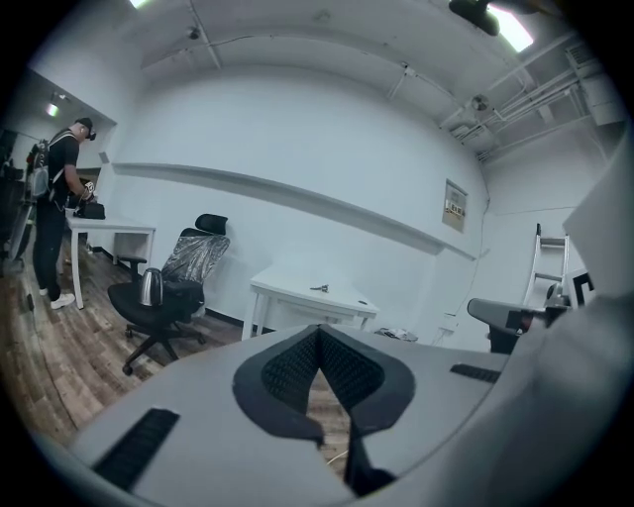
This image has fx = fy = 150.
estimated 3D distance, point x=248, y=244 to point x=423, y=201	5.9 feet
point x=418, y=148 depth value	4.2 feet
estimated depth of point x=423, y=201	4.3 feet
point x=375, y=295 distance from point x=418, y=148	5.6 feet
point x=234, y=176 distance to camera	4.1 feet
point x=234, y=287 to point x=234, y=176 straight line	3.6 feet
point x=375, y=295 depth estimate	4.9 feet
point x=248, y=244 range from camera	4.5 feet
